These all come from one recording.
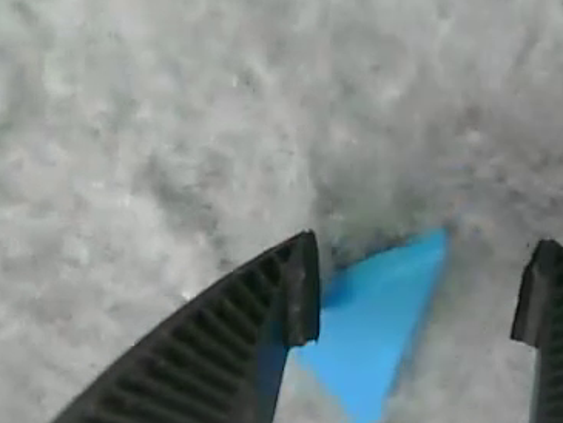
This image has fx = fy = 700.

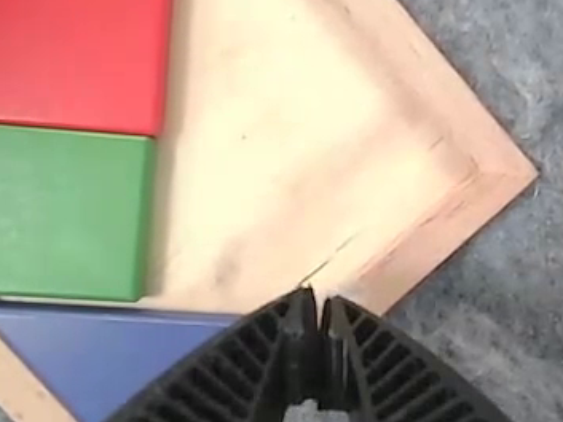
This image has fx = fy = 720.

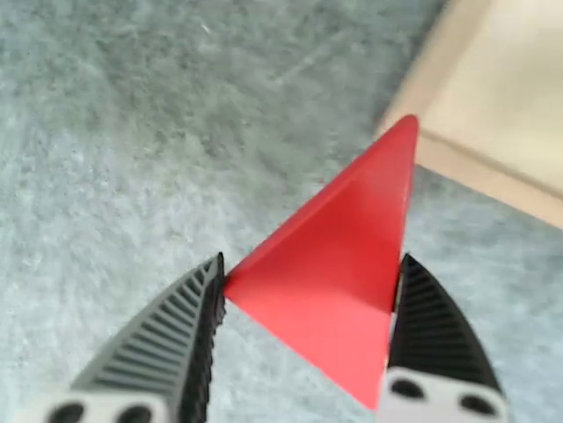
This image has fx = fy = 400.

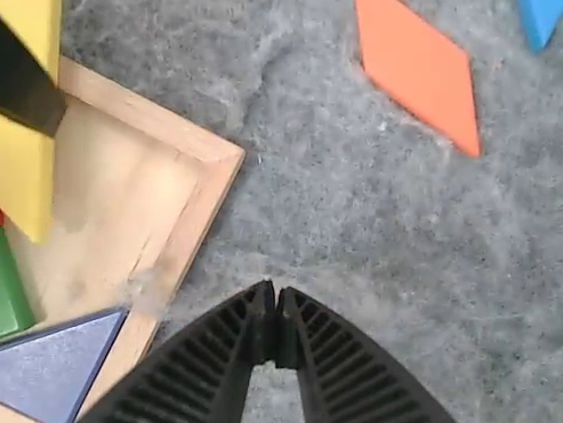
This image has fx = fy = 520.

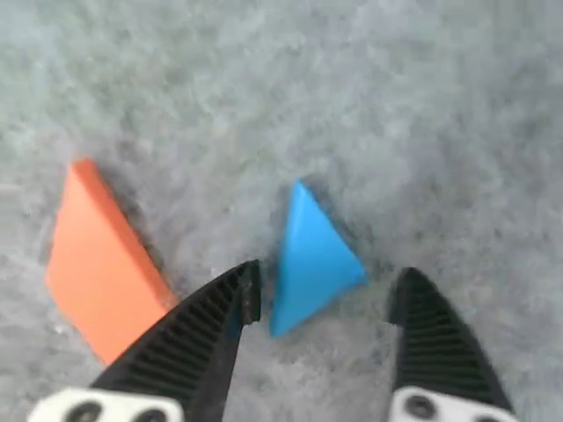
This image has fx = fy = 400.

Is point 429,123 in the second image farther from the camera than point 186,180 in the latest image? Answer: yes
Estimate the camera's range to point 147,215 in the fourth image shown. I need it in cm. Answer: 18.3
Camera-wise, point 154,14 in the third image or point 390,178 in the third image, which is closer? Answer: point 390,178 in the third image
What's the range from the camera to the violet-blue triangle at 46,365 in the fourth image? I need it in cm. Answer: 17.9
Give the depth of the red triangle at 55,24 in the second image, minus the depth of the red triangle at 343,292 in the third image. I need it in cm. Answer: 3.9
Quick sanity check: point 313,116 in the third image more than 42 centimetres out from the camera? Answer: no
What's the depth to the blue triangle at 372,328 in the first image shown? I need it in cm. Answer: 13.4
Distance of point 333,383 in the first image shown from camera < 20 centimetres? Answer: yes
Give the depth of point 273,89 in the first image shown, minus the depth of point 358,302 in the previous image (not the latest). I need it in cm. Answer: -6.9
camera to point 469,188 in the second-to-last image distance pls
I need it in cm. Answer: 18.2
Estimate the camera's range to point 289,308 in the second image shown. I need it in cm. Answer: 12.8
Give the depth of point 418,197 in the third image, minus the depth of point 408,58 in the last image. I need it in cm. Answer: 6.1
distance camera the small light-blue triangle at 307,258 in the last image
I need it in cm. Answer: 12.3
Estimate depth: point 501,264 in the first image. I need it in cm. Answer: 12.9
